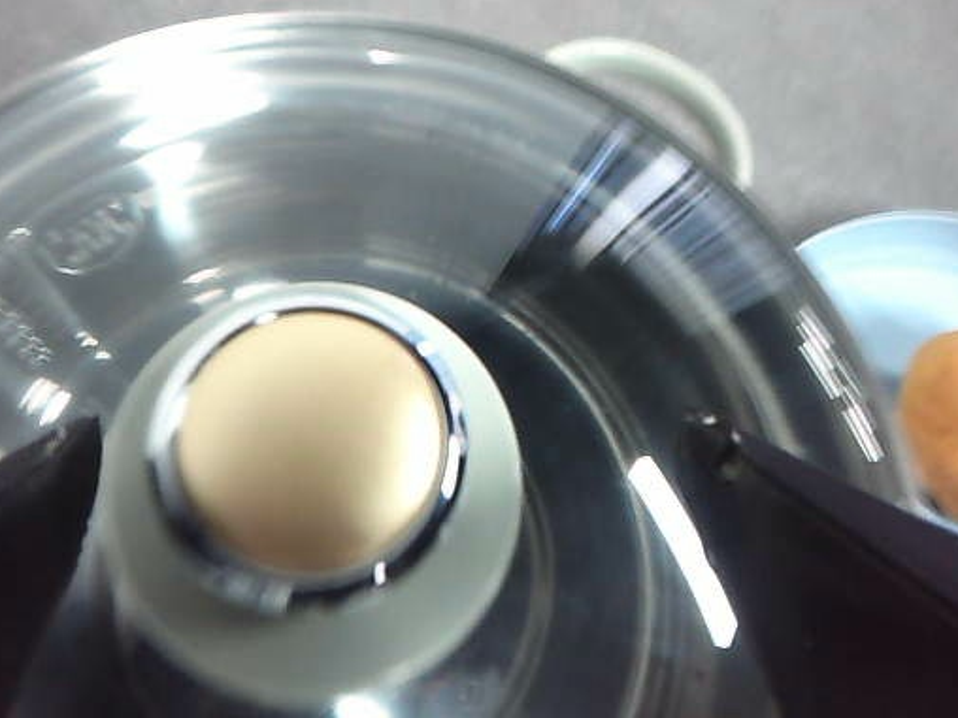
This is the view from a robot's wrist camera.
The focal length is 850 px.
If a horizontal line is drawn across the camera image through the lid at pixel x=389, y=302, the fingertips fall below it.
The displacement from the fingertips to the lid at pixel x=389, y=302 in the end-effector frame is 1 mm left, 17 mm up and 14 mm forward.
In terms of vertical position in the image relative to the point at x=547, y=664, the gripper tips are further up.
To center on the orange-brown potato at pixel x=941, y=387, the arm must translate right.
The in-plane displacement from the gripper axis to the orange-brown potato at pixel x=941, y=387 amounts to 186 mm right and 69 mm down.
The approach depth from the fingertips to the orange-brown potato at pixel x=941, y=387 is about 144 mm.
